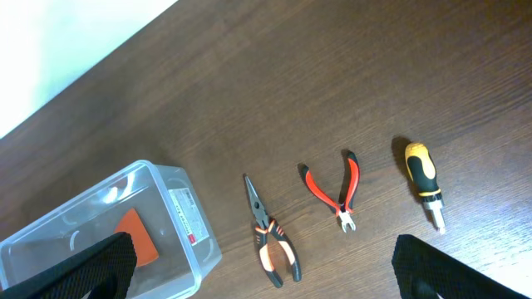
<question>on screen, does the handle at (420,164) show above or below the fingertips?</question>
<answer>above</answer>
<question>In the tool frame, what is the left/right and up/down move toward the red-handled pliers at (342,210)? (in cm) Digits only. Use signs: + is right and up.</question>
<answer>(10.8, -16.1)</answer>
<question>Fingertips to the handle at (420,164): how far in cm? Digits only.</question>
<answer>30.6</answer>
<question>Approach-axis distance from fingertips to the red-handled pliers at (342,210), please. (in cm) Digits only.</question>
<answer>23.2</answer>
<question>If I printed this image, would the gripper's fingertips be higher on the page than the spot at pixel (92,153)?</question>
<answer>no</answer>
